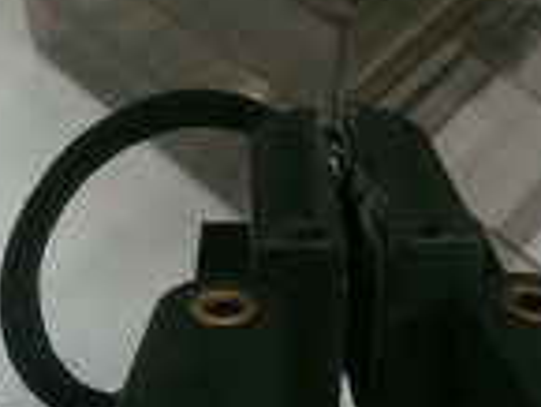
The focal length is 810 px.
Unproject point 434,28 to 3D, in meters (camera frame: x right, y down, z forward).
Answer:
(0.045, -0.049, 0.222)

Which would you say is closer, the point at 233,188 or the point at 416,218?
the point at 416,218

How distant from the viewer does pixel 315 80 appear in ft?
0.642

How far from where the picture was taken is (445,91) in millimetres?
270

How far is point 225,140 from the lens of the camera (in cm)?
24.9

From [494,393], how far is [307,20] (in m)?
0.126

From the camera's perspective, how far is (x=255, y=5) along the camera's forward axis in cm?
19.1

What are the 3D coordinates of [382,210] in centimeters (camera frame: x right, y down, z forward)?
(1.2, 0.1, 8.5)

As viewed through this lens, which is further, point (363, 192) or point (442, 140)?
point (442, 140)

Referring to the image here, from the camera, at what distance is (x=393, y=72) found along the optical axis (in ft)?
0.717

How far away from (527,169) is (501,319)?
222 millimetres

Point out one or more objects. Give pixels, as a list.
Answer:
- ring (24, 263)

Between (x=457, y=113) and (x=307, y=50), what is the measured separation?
120mm

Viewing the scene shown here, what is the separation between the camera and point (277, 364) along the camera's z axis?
0.068 meters

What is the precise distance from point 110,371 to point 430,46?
131mm

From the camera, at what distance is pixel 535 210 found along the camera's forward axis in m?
0.275

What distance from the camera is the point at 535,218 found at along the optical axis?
27.4 centimetres

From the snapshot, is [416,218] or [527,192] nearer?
[416,218]
